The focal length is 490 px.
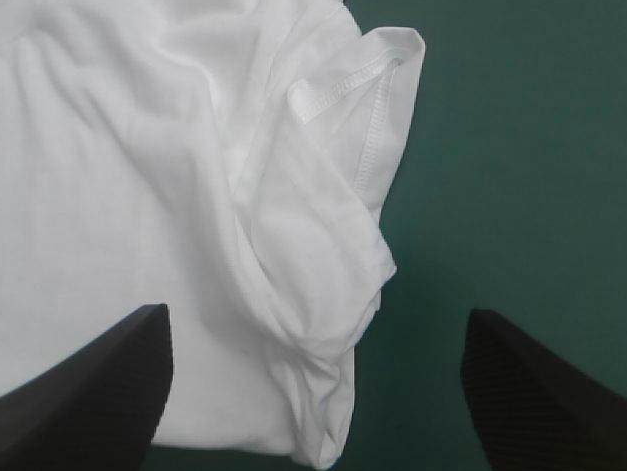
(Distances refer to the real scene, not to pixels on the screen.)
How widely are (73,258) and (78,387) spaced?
8.88 inches

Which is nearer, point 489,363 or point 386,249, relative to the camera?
point 489,363

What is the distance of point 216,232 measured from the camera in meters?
0.264

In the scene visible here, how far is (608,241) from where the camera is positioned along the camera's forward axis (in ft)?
0.849

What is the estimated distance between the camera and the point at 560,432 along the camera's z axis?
0.081 meters

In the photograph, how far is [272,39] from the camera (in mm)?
279

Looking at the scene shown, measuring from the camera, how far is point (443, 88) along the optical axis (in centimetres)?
27.3

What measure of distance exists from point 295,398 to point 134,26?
0.757ft

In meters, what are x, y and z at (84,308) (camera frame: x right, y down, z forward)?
(-0.131, 0.041, 0.286)

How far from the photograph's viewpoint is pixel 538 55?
0.267 meters

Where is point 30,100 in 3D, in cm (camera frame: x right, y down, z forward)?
(-17.0, -8.1, 29.6)

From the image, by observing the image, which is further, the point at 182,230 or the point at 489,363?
the point at 182,230

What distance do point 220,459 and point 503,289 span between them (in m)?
0.179

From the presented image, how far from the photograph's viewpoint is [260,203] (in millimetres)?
251

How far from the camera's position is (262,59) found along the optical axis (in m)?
0.275

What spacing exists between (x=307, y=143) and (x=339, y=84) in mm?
37

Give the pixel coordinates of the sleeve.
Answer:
[369, 84]

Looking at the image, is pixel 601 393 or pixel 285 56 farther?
pixel 285 56
